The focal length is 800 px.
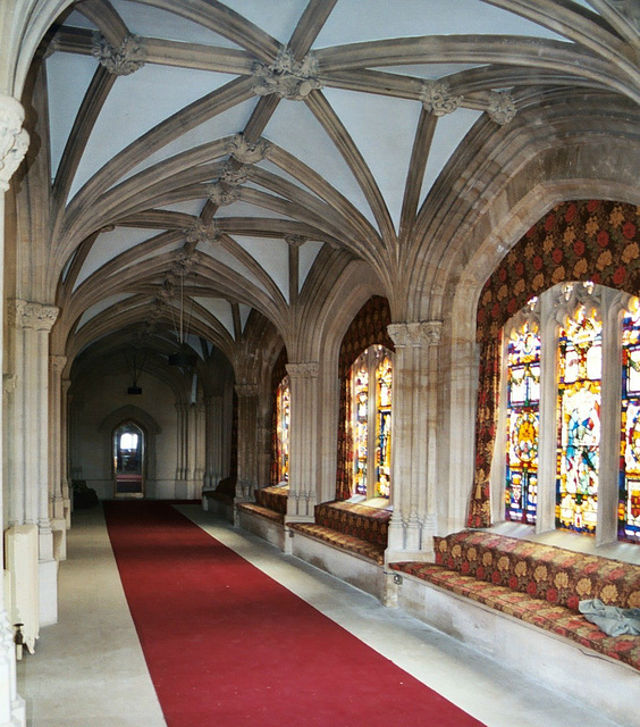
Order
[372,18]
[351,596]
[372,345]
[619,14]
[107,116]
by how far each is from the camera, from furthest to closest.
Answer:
1. [372,345]
2. [351,596]
3. [107,116]
4. [372,18]
5. [619,14]

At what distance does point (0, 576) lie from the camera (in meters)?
3.66

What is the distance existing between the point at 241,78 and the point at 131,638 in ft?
17.7

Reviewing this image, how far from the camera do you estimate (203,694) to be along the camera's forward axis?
5.96 metres

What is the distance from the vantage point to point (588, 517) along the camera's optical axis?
23.3 ft

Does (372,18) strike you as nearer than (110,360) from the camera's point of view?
Yes

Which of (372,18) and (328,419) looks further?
(328,419)

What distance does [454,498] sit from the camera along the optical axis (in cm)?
879

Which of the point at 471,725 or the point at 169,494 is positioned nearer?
the point at 471,725

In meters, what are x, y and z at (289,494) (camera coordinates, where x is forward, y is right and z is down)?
(13.40, -0.50, 2.18)

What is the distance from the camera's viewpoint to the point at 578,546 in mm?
6945

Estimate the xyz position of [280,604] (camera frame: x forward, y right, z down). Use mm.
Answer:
(9234, -449, 2766)

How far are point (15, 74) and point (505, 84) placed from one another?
4.40 meters

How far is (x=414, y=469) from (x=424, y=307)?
1859 mm

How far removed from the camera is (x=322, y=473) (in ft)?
42.9

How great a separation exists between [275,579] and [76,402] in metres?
16.5

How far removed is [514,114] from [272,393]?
35.6ft

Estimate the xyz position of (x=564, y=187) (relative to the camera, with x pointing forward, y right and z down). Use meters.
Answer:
(7.16, 2.18, -1.56)

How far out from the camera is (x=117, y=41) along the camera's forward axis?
6633 millimetres

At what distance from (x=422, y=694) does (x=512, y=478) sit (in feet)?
9.50

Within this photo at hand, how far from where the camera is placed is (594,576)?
6.33 m

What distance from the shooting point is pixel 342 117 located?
8.25 m

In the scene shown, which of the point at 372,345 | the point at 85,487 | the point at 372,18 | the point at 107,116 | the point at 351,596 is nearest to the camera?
the point at 372,18
